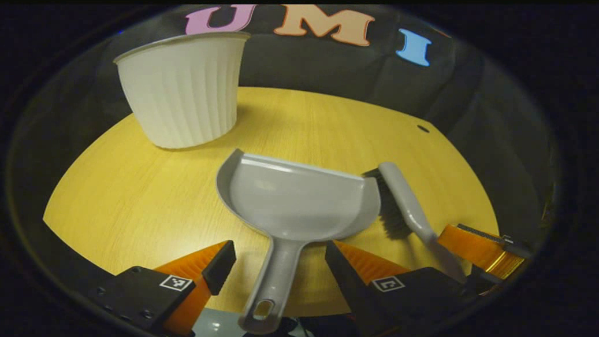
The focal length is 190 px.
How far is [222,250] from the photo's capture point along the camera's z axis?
111 mm

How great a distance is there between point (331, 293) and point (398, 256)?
9.5 cm

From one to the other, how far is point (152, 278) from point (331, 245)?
134 millimetres

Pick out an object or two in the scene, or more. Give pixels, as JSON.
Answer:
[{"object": "desk", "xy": [131, 204]}, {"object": "bin", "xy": [181, 89]}, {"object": "dustpan", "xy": [296, 196]}]

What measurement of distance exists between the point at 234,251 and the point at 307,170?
0.14 m

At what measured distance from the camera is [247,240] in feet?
0.55

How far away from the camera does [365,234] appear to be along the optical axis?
18.9 cm

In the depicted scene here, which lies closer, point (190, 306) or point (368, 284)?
point (190, 306)

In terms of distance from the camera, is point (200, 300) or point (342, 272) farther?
point (342, 272)

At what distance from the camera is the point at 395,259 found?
0.17 metres

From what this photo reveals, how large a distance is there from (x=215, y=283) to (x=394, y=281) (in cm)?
10.6

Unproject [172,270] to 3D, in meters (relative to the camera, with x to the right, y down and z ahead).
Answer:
(-0.075, 0.068, 0.072)

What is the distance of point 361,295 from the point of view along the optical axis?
0.220ft

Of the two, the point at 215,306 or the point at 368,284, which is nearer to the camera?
the point at 368,284

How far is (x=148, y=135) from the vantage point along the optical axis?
213mm

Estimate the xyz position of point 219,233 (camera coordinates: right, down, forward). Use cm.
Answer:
(-8.3, 7.6, 16.5)

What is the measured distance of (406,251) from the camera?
17.6cm

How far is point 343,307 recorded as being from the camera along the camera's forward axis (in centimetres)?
12.4
